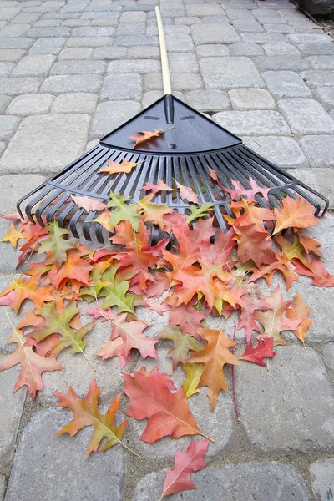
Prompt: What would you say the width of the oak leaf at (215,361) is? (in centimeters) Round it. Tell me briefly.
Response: About 8 cm across.

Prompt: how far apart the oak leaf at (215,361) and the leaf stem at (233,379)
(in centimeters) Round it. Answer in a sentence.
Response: I'd say 5 cm.

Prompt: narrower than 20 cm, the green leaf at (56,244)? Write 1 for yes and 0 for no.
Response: 1

